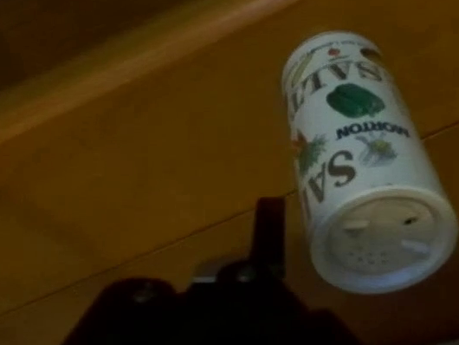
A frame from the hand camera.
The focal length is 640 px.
How far away from the viewer does the worktop @ [122, 180] sit? No need to be exact. 265 millimetres
To pick up the Morton salt shaker @ [369, 155], how wide is it across? No need to be exact. 37 millimetres
camera to the Morton salt shaker @ [369, 155] distance pls
No need to be exact. 166 millimetres
